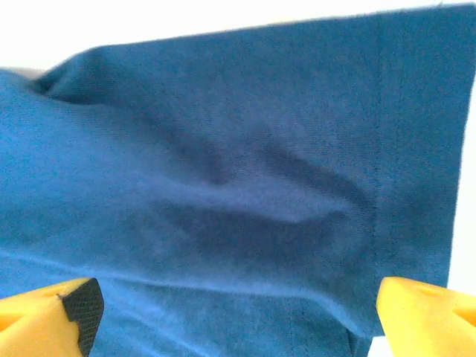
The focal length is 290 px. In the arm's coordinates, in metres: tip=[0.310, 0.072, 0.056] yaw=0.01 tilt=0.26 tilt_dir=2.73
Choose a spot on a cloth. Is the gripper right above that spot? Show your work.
Cloth: at (240, 178)
Where the gripper would land: (254, 249)
Gap right in the image ≈ -0.008 m
Gap up in the image ≈ 0.027 m
Image right, in the arm's axes = (cos(yaw), sin(yaw)) = (cos(0.01), sin(0.01)) = (1.000, 0.010)
Image up, in the arm's axes = (-sin(yaw), cos(yaw)) = (-0.010, 1.000)
Move = gap right × image right + gap up × image up = -0.008 × (1.000, 0.010) + 0.027 × (-0.010, 1.000) = (-0.008, 0.027) m
Target = tip + move = (0.310, 0.072) + (-0.008, 0.027) = (0.302, 0.099) m
Distance to move = √((-0.008)² + 0.027²) = 0.028 m
Lined up (within 0.02 m)? 0.028 ≥ 0.02, so no
